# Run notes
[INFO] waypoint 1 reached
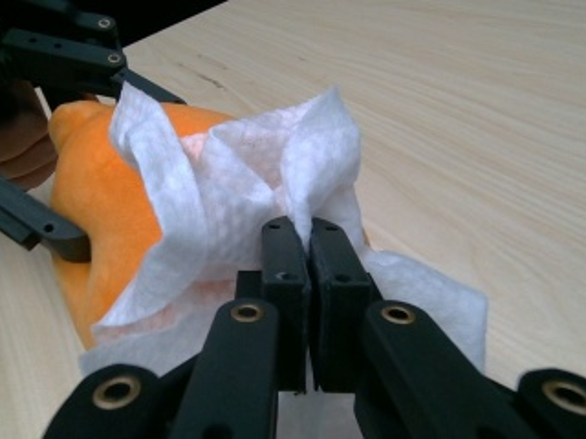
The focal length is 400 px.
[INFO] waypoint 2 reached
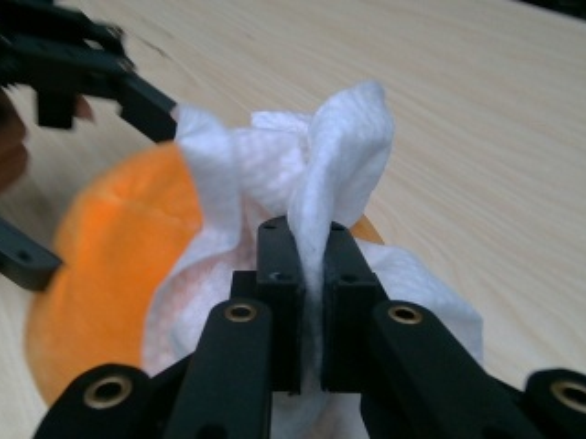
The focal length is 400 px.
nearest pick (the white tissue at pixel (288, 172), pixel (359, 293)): pixel (359, 293)
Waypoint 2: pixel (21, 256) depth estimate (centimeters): 12.1
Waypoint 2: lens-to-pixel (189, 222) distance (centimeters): 10.8
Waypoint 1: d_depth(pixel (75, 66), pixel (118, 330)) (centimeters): 5.5
